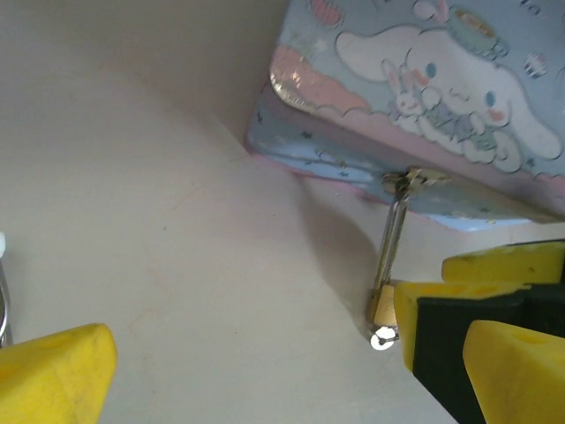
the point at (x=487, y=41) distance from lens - 178 mm
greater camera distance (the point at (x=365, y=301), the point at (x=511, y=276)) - The point at (x=365, y=301)
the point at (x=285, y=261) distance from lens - 204 mm
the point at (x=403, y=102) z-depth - 156 mm
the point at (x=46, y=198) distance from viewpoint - 175 mm
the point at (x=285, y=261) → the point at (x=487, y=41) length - 160 mm
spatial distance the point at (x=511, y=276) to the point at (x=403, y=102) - 108 mm
